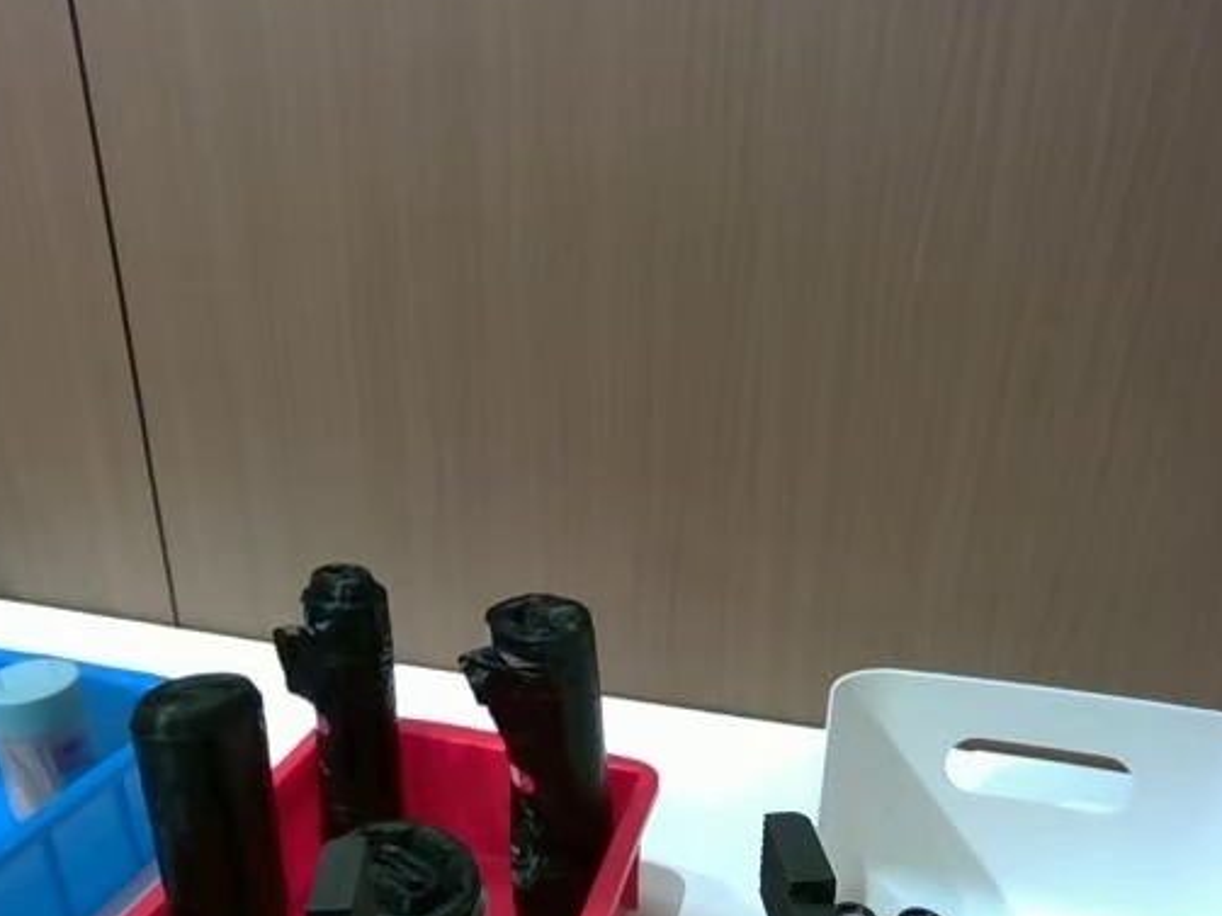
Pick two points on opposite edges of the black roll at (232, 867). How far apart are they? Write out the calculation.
Actual size ≈ 4.2 cm
Opposite edges: (160, 877), (281, 861)
Apparent size = √((281 - 160)² + (877 - 861)²) = 122 px
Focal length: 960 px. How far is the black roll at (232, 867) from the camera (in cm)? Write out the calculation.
Depth = focal length · actual size / apparent size = 960 · 4.2 / 122 = 33.0 cm
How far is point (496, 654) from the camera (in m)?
0.39
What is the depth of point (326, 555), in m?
0.69
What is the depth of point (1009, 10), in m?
0.45
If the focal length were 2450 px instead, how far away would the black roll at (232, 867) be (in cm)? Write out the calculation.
Depth = focal length · actual size / apparent size = 2450 · 4.2 / 122 = 84.3 cm
